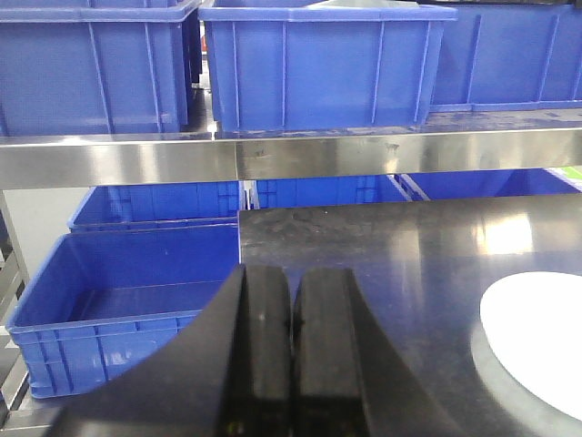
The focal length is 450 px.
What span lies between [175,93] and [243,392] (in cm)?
57.3

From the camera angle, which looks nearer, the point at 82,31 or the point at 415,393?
the point at 415,393

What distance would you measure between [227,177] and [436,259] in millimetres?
282

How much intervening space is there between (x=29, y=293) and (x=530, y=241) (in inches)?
33.25

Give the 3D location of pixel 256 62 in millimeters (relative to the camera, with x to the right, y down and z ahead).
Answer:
(-30, -185, 608)

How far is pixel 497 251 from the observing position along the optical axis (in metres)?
0.531

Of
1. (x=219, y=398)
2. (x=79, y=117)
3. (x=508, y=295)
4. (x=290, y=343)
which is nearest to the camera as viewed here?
(x=219, y=398)

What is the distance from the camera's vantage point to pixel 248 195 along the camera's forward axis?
3.914 ft

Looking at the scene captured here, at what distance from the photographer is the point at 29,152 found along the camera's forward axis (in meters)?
0.561

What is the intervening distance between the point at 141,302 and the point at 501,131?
0.867m

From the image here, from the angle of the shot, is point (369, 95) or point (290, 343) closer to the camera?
point (290, 343)

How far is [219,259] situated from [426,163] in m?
0.667

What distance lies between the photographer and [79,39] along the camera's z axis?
0.557m

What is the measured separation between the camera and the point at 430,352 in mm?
385

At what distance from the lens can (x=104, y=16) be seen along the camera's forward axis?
21.22 inches

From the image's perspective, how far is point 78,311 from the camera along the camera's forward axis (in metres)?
1.053

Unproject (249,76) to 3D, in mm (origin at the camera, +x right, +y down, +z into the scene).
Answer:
(-40, -168, 616)

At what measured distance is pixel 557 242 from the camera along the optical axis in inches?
21.64

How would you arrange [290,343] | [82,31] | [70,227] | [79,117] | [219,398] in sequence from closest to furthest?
[219,398], [290,343], [82,31], [79,117], [70,227]

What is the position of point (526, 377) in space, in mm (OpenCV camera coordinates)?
(193, 138, 351)

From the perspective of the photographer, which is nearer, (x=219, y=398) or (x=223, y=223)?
(x=219, y=398)

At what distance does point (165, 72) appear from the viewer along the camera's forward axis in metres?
0.592

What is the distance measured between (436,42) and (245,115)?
0.284m
